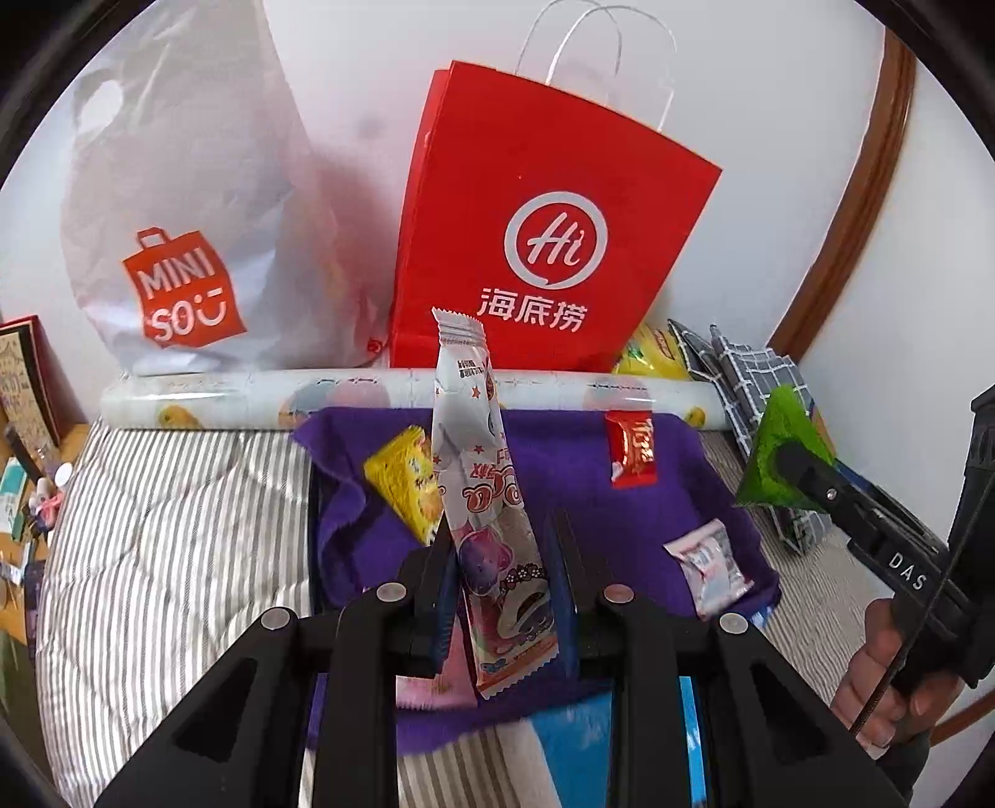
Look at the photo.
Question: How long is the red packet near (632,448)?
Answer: 2.6 inches

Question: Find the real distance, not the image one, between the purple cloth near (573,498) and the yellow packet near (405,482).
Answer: 5.4 inches

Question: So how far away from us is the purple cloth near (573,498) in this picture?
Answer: 11.6 inches

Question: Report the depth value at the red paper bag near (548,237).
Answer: 10.5 inches

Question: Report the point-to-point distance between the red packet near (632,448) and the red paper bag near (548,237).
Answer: 7.4 inches

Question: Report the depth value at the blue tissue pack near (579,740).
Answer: 4.8 inches

